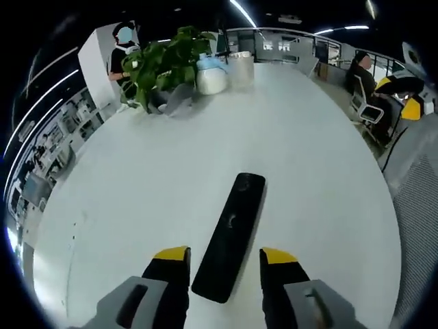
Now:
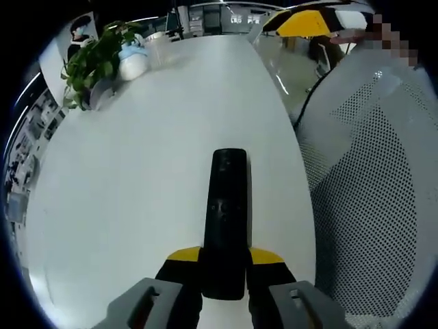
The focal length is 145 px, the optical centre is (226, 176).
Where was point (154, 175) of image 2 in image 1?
[313, 209]
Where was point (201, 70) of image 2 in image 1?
[294, 104]
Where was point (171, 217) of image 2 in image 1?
[337, 246]
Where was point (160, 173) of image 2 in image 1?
[319, 207]
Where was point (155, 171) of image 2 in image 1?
[313, 205]
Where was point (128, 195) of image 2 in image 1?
[288, 230]
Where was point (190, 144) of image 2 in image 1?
[333, 182]
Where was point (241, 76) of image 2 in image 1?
[332, 118]
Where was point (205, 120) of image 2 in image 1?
[334, 161]
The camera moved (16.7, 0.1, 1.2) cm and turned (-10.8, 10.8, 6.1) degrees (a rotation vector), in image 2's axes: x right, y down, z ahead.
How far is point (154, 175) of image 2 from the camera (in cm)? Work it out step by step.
Match in image 1: (313, 209)
Lens distortion: too large to triangulate
Depth ≈ 16.1 cm
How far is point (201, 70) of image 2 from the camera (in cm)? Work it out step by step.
Match in image 1: (294, 104)
Lens distortion: too large to triangulate
Depth ≈ 30.3 cm
